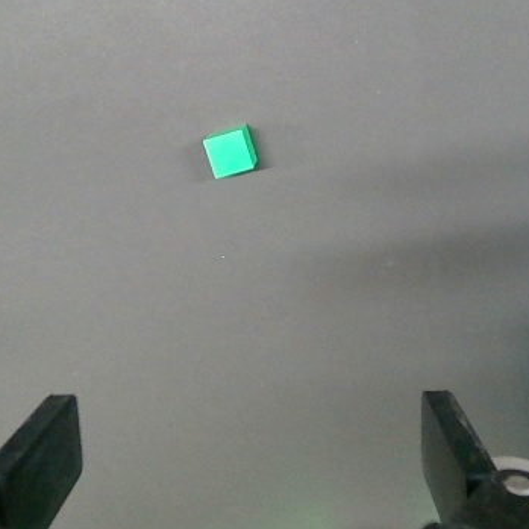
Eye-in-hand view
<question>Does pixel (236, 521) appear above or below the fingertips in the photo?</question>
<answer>below</answer>
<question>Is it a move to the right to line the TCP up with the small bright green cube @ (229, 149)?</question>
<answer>no</answer>
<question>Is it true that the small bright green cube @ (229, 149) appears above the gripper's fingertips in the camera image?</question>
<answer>yes</answer>
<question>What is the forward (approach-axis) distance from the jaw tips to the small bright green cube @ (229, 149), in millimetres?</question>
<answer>about 371 mm</answer>
